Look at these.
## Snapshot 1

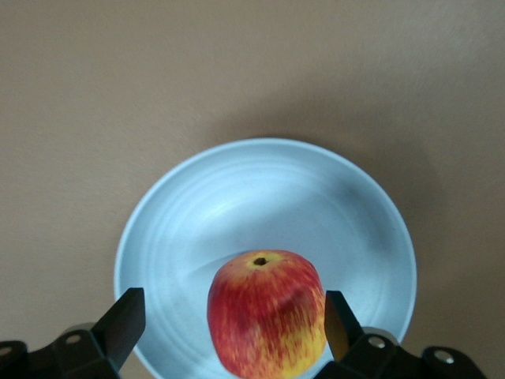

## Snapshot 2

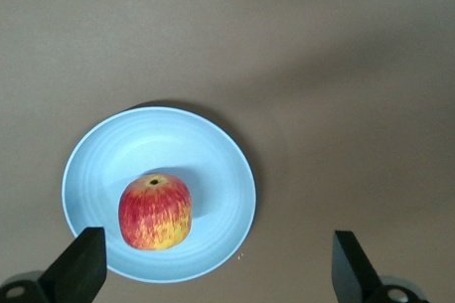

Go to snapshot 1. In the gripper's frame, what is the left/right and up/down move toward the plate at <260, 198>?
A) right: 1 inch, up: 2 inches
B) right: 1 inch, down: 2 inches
A
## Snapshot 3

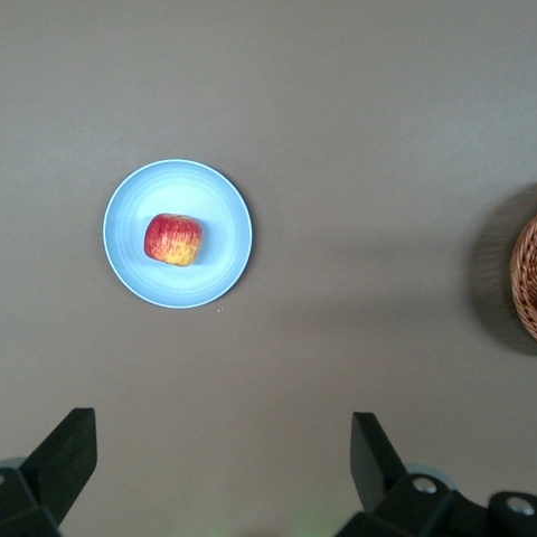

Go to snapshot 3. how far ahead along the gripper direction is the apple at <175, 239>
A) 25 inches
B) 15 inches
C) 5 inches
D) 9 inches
B
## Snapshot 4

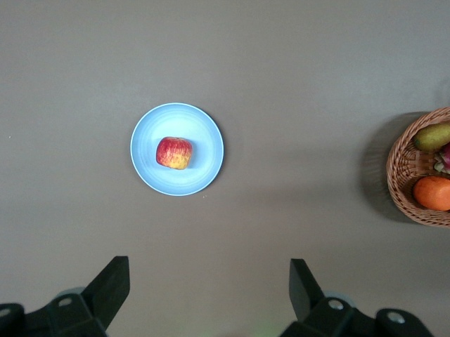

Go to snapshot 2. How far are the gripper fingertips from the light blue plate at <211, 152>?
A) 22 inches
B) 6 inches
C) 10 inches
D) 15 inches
C
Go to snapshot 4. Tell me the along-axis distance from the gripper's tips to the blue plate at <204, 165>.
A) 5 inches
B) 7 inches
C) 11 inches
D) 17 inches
D
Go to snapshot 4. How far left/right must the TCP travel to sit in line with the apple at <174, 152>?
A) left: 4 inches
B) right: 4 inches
A
